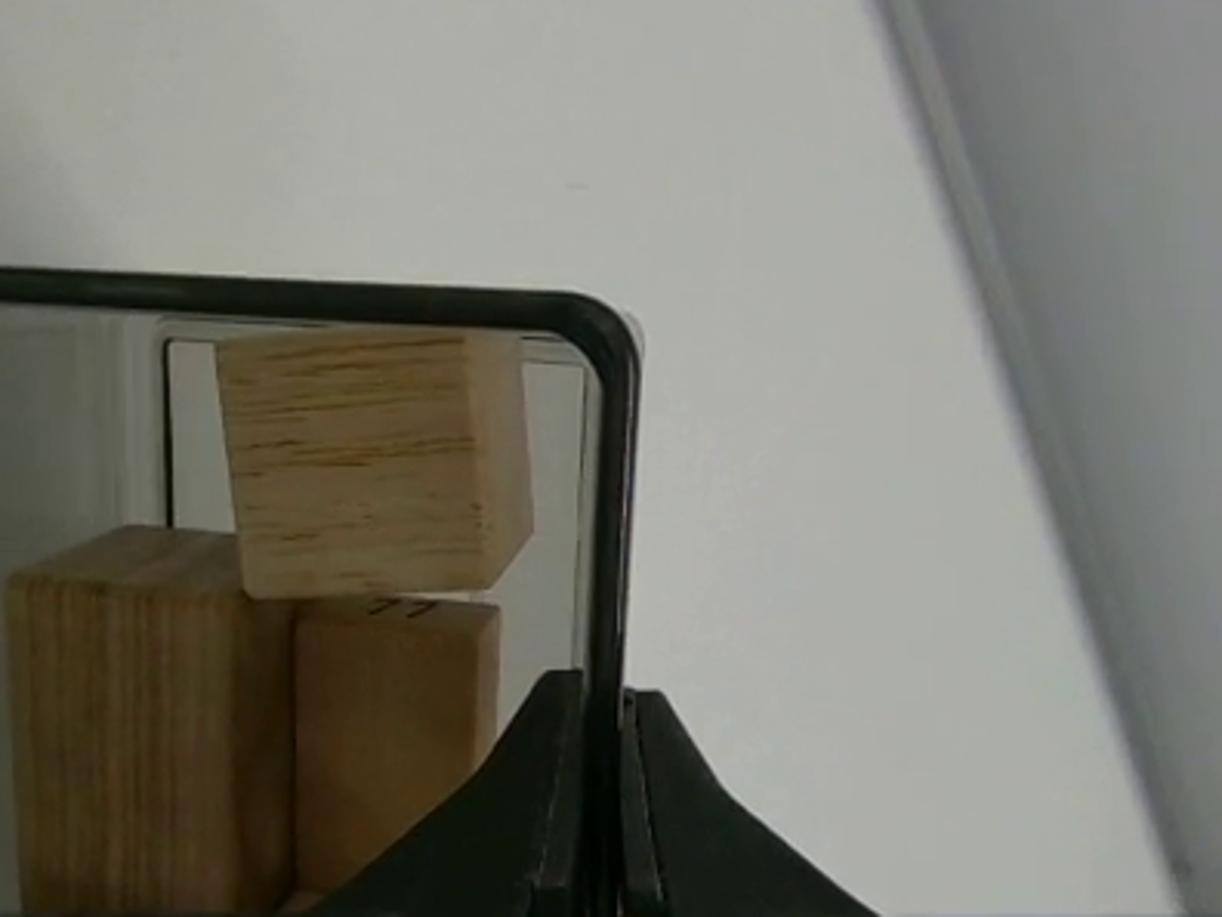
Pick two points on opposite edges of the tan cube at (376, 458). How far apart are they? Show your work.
Real size ≈ 2.5 cm
Edge pixels: (367, 331), (386, 593)
Apparent size = √((386 − 367)² + (593 − 331)²) = 263 px
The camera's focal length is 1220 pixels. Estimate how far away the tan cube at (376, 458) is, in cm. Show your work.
Distance = focal length × real size / apparent size = 1220 × 2.5 / 263 = 11.6 cm
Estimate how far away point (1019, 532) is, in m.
0.529
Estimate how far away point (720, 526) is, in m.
0.373
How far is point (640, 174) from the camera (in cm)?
34.1
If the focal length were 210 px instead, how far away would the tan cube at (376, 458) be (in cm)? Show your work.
Distance = focal length × real size / apparent size = 210 × 2.5 / 263 = 2.0 cm
